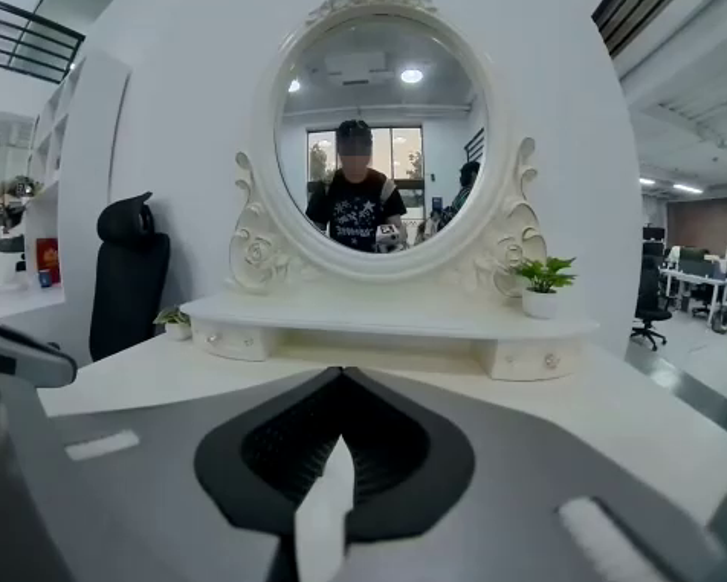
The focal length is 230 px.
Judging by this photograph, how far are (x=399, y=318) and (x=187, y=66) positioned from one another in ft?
3.562

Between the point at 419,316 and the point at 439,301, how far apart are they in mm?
71

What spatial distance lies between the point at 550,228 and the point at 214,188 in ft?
2.677

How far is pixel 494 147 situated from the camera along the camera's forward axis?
1.159 ft

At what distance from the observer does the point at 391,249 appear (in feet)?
1.420

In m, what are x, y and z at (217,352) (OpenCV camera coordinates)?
(-0.269, 0.121, 0.384)

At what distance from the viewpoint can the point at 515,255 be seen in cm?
37.5

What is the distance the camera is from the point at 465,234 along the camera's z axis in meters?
0.387

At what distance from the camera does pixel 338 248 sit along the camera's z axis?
427 mm

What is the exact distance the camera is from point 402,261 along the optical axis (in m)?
0.413

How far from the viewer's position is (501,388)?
31.5 centimetres

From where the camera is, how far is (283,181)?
43.2cm

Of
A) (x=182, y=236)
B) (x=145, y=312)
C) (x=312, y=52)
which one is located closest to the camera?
(x=312, y=52)

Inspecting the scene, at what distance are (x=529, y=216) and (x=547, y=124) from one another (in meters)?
0.200

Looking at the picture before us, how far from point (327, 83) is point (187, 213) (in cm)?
55.7

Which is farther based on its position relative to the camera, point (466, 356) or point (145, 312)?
point (145, 312)

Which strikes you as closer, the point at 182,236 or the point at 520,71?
the point at 520,71

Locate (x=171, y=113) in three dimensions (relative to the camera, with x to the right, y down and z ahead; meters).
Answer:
(-0.674, -0.602, 0.505)

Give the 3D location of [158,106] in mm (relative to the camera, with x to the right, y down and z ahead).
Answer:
(-785, -680, 508)

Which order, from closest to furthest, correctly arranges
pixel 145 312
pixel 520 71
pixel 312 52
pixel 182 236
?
pixel 520 71 < pixel 312 52 < pixel 145 312 < pixel 182 236

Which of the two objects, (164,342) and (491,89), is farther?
(164,342)

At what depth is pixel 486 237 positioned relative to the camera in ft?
1.274

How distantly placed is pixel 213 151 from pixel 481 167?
27.32 inches
